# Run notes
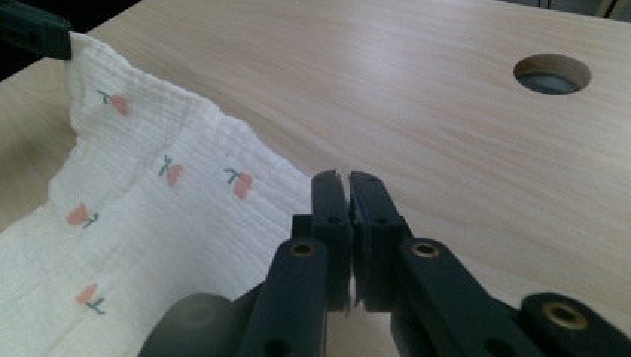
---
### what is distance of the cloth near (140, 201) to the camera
~223 millimetres

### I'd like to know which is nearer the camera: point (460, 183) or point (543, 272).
point (543, 272)

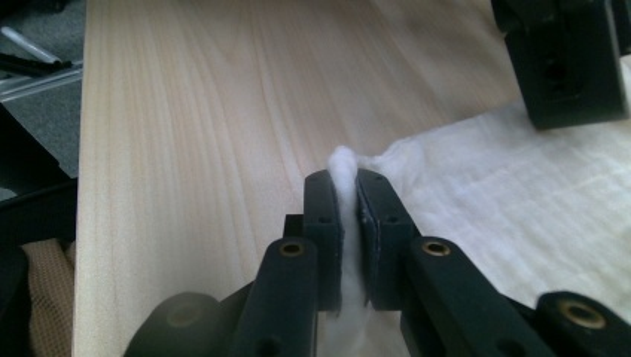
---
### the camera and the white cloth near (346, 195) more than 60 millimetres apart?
yep

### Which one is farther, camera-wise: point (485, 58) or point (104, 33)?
point (104, 33)

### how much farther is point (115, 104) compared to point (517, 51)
~45 millimetres

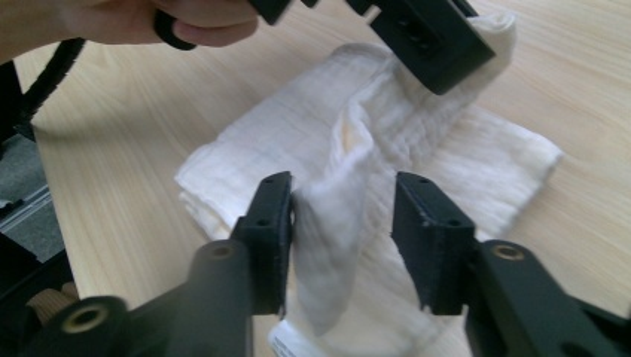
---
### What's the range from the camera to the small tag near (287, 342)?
~134 millimetres

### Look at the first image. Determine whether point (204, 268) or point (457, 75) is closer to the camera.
point (204, 268)

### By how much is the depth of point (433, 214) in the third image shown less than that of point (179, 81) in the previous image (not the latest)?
74 millimetres

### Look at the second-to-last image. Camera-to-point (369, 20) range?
~159 millimetres

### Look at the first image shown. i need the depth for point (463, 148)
~216 millimetres

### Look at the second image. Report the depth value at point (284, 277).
~61 millimetres

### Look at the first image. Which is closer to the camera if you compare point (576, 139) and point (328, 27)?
point (576, 139)

